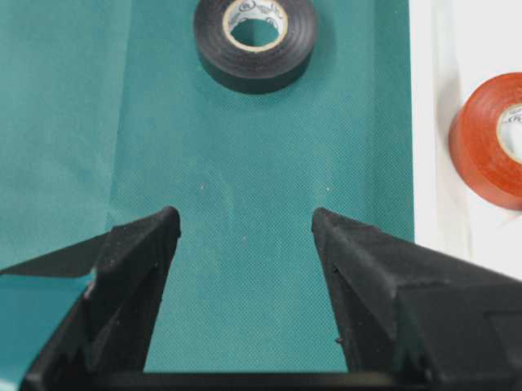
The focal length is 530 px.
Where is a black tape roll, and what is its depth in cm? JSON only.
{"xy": [249, 69], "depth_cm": 29.0}
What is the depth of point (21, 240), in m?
0.278
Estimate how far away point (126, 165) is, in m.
0.292
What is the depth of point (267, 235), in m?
0.282
